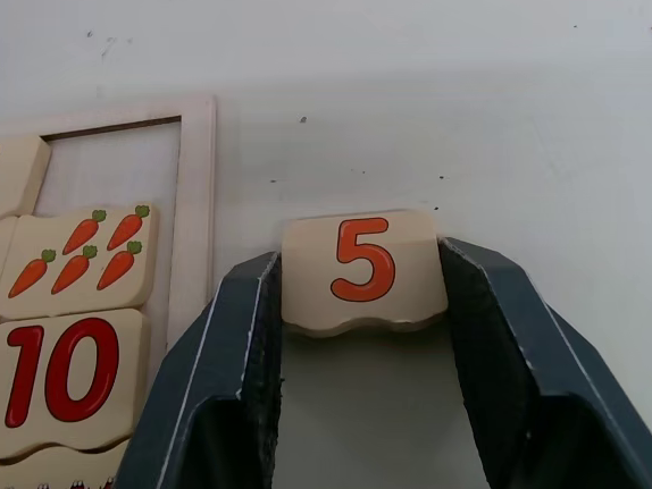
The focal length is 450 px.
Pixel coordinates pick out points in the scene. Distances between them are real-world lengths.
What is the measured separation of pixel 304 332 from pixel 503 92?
0.09m

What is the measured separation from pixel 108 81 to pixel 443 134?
0.346ft

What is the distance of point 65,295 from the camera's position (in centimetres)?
10.0

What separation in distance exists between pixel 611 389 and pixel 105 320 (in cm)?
9.4

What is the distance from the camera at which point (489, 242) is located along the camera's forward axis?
0.11 m

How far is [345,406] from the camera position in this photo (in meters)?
0.09

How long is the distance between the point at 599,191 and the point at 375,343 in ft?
0.22

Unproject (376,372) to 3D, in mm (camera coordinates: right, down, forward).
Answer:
(11, 27, 95)

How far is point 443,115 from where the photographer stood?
0.405 feet

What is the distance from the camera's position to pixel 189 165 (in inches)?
4.68

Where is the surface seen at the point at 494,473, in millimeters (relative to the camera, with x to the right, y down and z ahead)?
(26, 35, 69)

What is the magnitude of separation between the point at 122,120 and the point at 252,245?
0.199 feet

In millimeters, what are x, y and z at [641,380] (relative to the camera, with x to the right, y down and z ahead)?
(63, 27, 90)

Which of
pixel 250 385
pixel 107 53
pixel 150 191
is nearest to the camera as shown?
pixel 250 385

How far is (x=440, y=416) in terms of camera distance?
89mm

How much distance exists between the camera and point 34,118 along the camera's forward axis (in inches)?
5.17

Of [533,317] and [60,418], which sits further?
[60,418]

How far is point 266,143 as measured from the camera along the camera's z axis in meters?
0.12

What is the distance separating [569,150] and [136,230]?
11.2 centimetres

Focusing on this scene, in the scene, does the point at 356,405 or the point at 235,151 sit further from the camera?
the point at 235,151

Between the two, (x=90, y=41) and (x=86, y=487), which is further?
(x=90, y=41)

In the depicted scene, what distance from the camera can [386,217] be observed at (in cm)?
10.4

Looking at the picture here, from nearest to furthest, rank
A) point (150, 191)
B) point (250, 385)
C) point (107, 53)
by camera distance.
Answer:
point (250, 385) → point (150, 191) → point (107, 53)
